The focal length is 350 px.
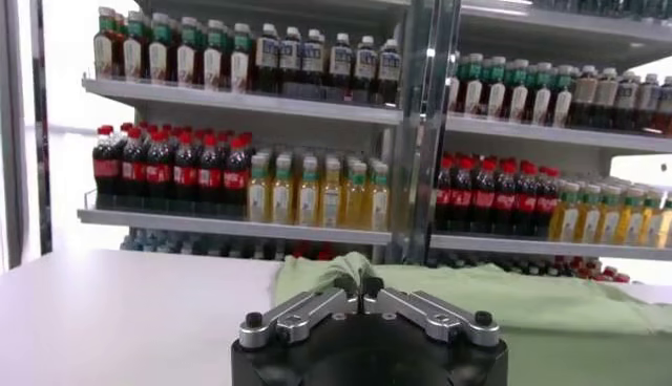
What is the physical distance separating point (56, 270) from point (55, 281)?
0.121 ft

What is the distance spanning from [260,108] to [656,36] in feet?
4.12

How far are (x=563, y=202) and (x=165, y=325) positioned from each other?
1175mm

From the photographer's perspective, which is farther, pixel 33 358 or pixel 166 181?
pixel 166 181

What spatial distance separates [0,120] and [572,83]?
7.363ft

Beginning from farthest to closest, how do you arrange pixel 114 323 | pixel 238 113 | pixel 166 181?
pixel 238 113, pixel 166 181, pixel 114 323

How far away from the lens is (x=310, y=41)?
98.8 cm

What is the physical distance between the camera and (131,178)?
38.04 inches

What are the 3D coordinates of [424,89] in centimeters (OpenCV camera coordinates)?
(23.1, -28.3, 90.1)

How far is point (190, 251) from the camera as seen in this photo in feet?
3.59

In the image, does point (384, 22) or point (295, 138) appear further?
point (295, 138)

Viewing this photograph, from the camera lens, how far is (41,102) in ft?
2.69

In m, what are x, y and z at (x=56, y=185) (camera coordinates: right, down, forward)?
(-1.293, -0.062, 1.585)

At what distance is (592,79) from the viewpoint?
1.07 meters

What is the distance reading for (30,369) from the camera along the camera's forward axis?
27.2cm

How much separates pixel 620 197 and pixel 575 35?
547 millimetres

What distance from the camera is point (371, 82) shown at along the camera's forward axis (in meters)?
1.03

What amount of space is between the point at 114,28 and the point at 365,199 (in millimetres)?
842

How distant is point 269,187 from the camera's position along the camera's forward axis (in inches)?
39.85

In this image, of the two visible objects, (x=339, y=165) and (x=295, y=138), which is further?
(x=295, y=138)

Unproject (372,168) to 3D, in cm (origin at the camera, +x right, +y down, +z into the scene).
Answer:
(11.0, -9.2, 105.8)

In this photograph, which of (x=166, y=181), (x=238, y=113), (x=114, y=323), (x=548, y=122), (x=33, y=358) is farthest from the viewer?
(x=238, y=113)

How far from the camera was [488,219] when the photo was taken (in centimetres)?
108.2
